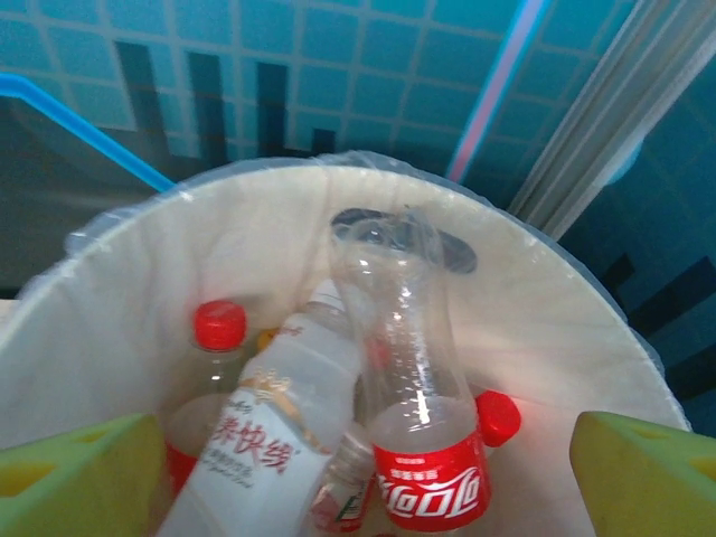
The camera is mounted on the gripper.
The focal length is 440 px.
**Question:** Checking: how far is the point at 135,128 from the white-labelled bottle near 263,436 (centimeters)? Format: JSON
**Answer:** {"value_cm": 24.2}

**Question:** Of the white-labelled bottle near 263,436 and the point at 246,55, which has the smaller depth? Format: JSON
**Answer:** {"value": "white-labelled bottle near 263,436"}

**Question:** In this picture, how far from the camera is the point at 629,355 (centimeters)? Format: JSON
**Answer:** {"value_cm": 19.4}

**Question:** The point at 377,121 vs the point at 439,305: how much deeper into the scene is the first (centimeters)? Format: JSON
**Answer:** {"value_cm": 7.6}

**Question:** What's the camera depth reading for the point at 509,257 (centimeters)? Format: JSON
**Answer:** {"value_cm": 23.2}

